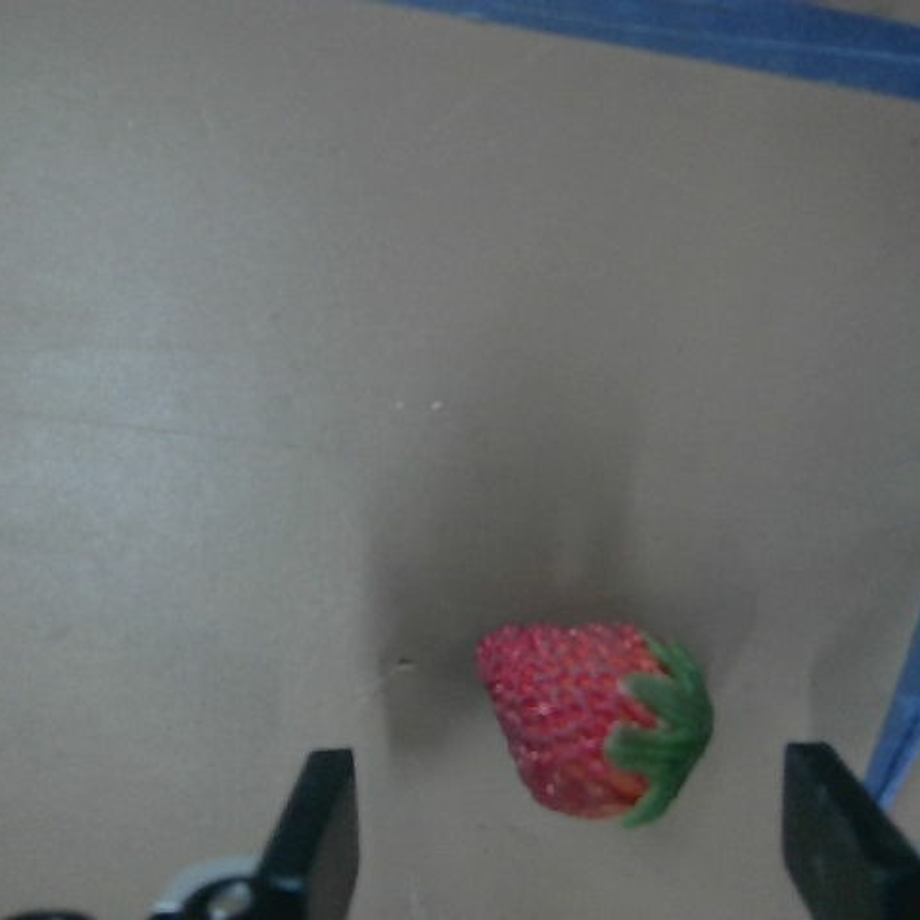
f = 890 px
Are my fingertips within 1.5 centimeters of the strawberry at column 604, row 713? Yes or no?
No.

